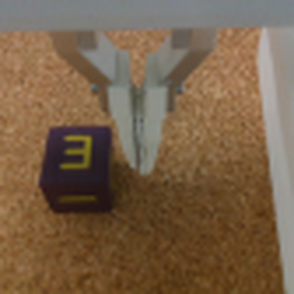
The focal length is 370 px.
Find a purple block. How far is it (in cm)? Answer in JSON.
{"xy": [75, 176], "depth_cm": 18.2}
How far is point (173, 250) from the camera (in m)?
0.194
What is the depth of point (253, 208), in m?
0.207
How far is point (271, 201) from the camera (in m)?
0.209
